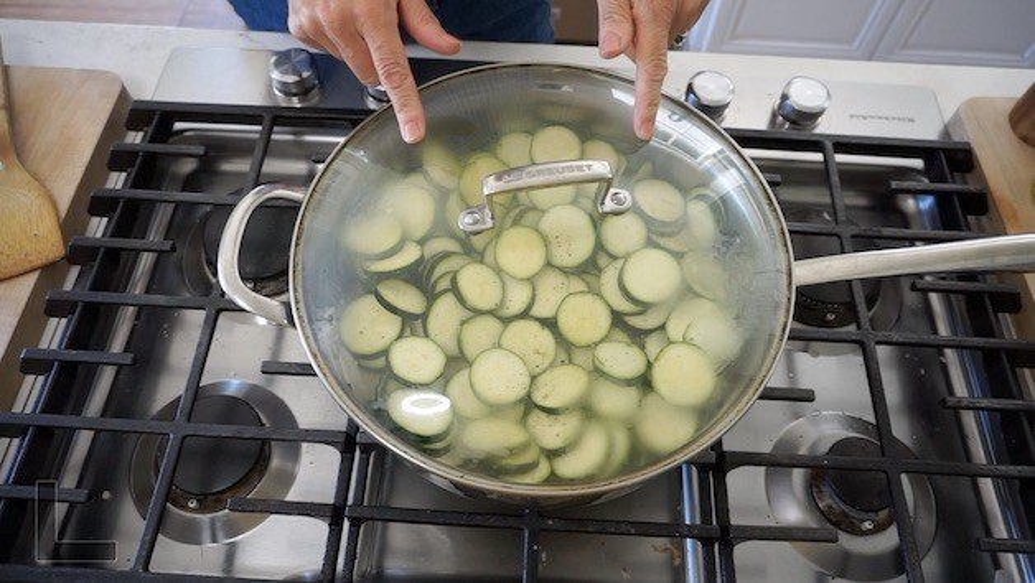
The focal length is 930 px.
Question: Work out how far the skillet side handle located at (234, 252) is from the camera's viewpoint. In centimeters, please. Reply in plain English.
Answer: The range from the camera to the skillet side handle located at (234, 252) is 57.8 cm.

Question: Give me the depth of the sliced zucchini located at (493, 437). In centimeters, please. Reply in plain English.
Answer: The range from the camera to the sliced zucchini located at (493, 437) is 57.4 cm.

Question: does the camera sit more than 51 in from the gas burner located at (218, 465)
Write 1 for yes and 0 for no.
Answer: 0

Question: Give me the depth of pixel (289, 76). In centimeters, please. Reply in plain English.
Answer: Pixel (289, 76) has a depth from the camera of 79.3 cm.

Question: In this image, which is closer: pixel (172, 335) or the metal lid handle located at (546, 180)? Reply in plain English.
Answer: Measured from the camera, the closer of pixel (172, 335) and the metal lid handle located at (546, 180) is the metal lid handle located at (546, 180).

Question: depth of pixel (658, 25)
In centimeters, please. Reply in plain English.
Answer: The estimated depth of pixel (658, 25) from the camera is 63.7 cm.

